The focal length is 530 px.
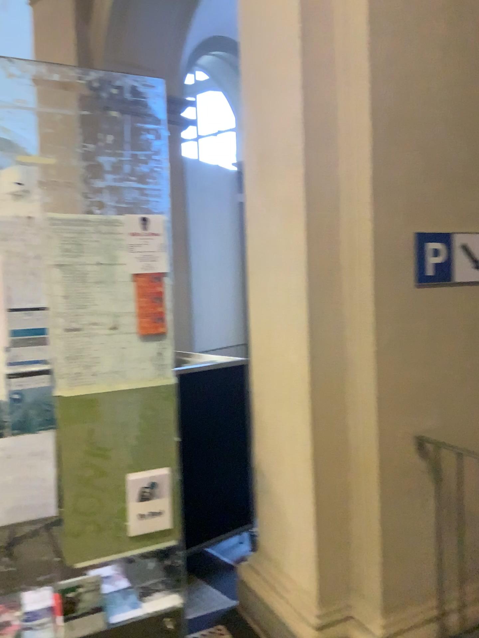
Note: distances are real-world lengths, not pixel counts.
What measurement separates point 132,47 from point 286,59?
91.4 inches

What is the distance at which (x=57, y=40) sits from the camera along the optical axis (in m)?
3.99

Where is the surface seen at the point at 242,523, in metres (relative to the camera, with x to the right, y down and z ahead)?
(0.02, 1.26, 3.17)

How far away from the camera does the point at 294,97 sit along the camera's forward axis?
221cm

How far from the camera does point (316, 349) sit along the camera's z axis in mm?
2172

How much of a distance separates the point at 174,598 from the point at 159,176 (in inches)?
64.7

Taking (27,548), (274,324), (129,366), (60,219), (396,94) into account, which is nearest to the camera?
(60,219)

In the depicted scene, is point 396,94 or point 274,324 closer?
point 396,94

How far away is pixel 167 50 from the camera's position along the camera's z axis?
426 centimetres

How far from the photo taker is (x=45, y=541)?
3502 millimetres

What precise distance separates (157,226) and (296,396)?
3.12 ft

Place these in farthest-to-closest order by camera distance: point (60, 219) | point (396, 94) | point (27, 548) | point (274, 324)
point (27, 548) → point (274, 324) → point (396, 94) → point (60, 219)

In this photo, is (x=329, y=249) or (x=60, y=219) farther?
(x=329, y=249)

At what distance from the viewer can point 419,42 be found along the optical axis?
213 cm

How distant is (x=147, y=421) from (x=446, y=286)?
4.39 feet

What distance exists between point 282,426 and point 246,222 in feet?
3.11

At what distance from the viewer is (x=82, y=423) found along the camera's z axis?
1.88m

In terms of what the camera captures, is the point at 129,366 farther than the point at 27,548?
No

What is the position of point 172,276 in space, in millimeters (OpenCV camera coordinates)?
(-516, -276, 4133)

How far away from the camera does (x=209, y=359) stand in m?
3.32

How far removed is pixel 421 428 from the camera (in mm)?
2191

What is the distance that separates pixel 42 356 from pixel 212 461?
151 centimetres

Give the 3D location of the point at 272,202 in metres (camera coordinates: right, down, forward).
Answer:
(0.15, -0.49, 2.36)
